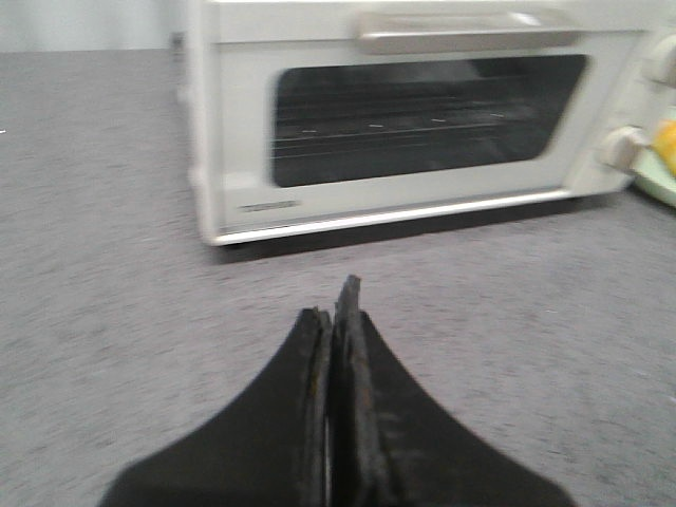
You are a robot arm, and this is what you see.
1. In terms of distance to the camera, which is greater: point [153, 170] or point [115, 237]?
Point [153, 170] sits farther back.
2. What's the depth to point [329, 248]?
It's roughly 408mm from the lens.
3. Estimate the distance from the camera to point [487, 174].
Approximately 401mm.
4. How far would I have to move to get from point [487, 174] to point [181, 245] in a straight line?
Roughly 241mm.
